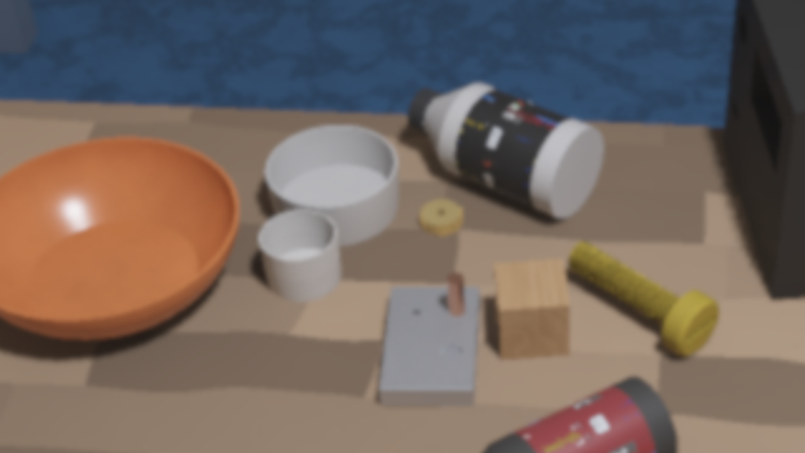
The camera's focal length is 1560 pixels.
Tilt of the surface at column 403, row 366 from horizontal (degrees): 0 deg
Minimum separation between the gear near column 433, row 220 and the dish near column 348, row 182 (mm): 17 mm
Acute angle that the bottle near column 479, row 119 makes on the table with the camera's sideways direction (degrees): 38 deg
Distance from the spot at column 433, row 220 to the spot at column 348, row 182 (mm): 76 mm
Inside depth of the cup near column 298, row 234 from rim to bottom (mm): 31 mm
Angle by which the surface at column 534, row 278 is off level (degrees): 0 deg
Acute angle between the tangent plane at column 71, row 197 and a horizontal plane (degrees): 47 deg
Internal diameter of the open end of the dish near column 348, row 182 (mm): 82 mm
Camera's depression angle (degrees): 40 deg
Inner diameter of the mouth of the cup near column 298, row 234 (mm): 46 mm
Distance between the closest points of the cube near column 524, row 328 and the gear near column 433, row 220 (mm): 81 mm
